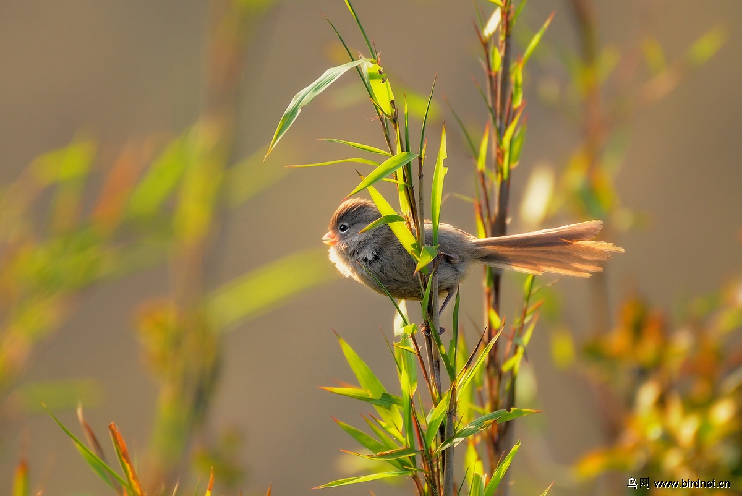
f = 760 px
I'm wondering how far the green bamboo leaf @ [267, 287] is from the small bird @ [456, 252].
about 13.7 cm
How far away does the green bamboo leaf @ [267, 287] sit from the point where this was shot?
about 40.5 cm
which is bigger between the green bamboo leaf @ [267, 287] and the small bird @ [456, 252]
the small bird
